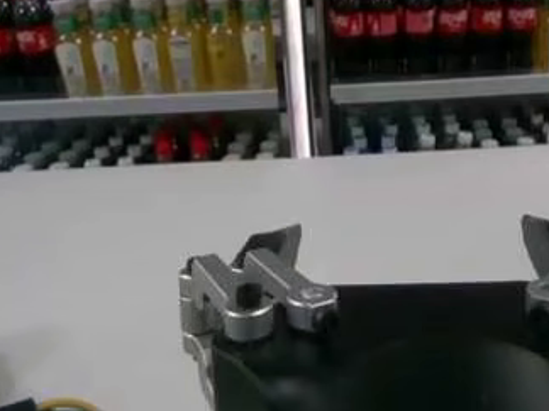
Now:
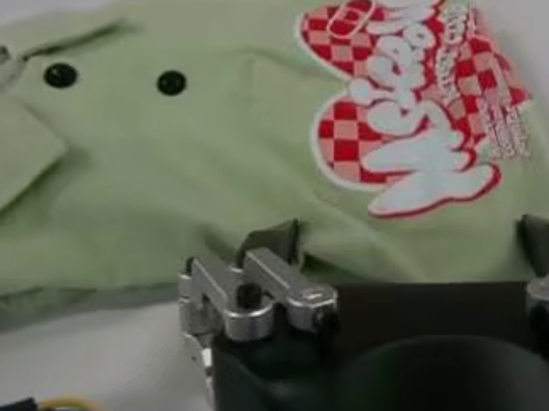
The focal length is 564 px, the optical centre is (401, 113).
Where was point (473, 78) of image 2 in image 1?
hidden
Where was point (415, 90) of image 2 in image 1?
hidden
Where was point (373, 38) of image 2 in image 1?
hidden
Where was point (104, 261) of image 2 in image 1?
out of view
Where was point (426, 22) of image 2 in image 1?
hidden
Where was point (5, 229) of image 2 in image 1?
out of view
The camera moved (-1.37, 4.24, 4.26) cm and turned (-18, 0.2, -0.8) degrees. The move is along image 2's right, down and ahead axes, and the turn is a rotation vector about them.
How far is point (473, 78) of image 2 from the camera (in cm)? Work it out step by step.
In image 1: hidden, so can't triangulate
Depth by eye ~ 29.6 cm
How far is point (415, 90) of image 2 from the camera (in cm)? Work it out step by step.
In image 1: hidden, so can't triangulate
Depth by eye ~ 28.8 cm
